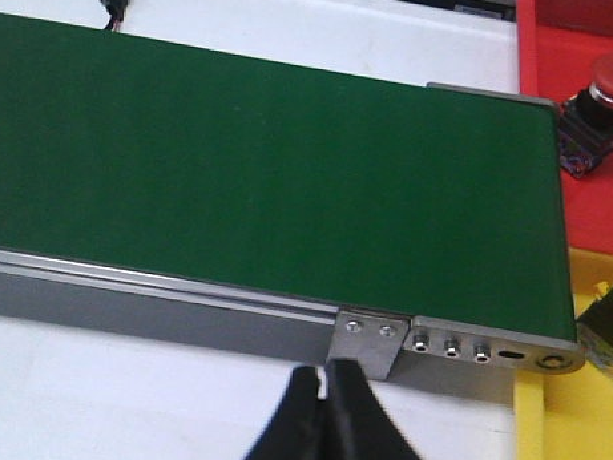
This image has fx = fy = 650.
more remote of the point at (x=77, y=403) and the point at (x=553, y=79) = The point at (x=553, y=79).
the point at (x=345, y=366) depth (from camera) = 4.3 inches.
distance camera to the point at (x=1, y=364) = 13.3 inches.
depth of the point at (x=255, y=169) = 13.1 inches.
distance camera to the point at (x=117, y=189) = 12.5 inches.
the point at (x=198, y=442) range from camera = 12.7 inches.
